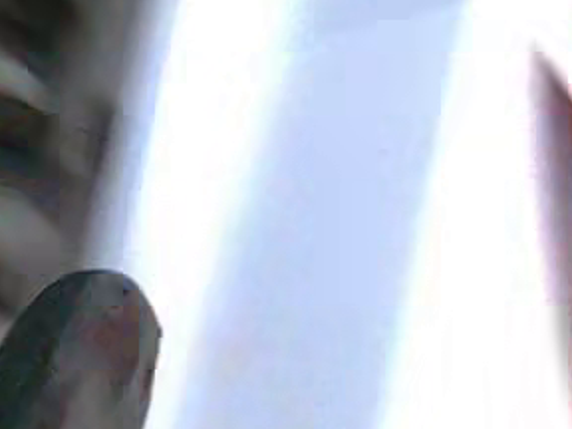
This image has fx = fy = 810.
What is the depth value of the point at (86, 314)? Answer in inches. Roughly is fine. About 3 inches
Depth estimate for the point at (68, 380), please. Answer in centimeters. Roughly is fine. About 7 centimeters
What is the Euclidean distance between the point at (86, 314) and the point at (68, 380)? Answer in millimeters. About 13 millimeters
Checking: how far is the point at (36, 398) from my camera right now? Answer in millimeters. About 68 millimeters
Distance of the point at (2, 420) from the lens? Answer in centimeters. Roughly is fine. About 7 centimeters
